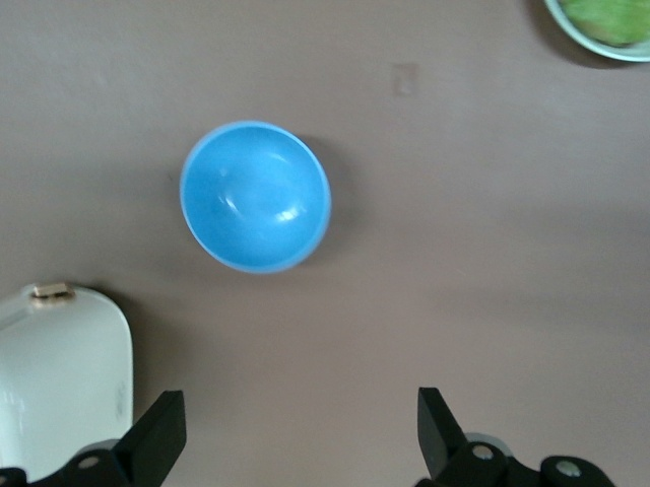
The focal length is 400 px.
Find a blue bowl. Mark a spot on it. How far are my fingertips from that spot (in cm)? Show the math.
Where the fingertips would meet: at (303, 396), depth ≈ 16.4 cm
Blue bowl: at (256, 200), depth ≈ 39.3 cm
Ahead = object depth - fingertip depth = 39.3 - 16.4 = 22.9 cm
Right of the fingertips ≈ -6.1 cm
Down from the fingertips ≈ -11.0 cm
Straight-line distance = √(ahead² + right² + down²) = √(22.9² + (-6.1)² + (-11.0)²) = 26.1 cm
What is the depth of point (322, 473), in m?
0.493
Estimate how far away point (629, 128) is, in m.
0.366
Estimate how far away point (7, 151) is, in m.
0.408
